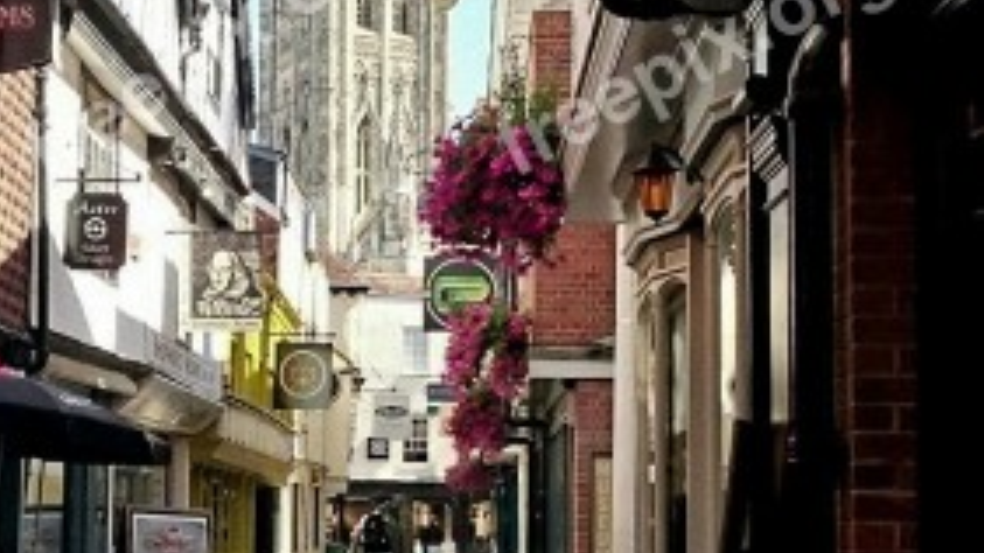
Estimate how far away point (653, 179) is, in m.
11.109
